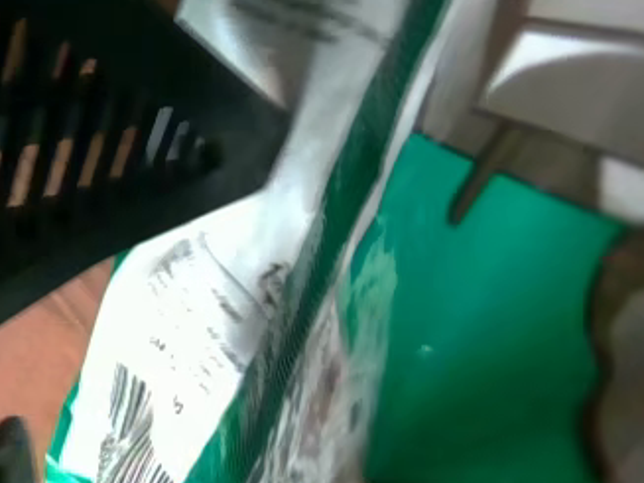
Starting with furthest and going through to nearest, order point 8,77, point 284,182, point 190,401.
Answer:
point 190,401 > point 284,182 > point 8,77

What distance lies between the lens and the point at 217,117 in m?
0.09

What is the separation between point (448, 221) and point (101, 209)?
4.6 cm

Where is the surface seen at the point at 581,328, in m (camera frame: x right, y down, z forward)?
(0.031, 0.010, 0.084)

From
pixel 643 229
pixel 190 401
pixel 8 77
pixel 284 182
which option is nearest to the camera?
pixel 8 77

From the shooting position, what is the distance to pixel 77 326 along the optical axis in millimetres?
168

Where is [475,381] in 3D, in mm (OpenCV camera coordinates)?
(20, 18, 90)

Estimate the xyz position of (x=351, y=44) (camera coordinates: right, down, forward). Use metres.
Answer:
(0.004, -0.030, 0.099)

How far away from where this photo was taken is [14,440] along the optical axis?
7.8 cm

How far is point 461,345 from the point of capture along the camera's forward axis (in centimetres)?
8.9

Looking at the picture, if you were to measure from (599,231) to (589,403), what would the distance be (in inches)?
0.83

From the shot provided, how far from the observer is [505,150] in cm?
8.5

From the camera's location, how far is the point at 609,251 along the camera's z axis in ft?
0.27

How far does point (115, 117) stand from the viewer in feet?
0.24

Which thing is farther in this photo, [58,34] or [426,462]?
[426,462]

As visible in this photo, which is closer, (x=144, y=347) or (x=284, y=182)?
(x=284, y=182)

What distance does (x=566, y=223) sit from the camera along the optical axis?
83 millimetres

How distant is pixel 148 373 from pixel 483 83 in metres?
0.10

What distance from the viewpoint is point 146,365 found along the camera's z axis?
143 millimetres

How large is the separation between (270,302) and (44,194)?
5.1 cm

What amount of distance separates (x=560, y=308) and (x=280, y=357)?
1.86 inches

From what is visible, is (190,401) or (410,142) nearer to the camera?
(410,142)
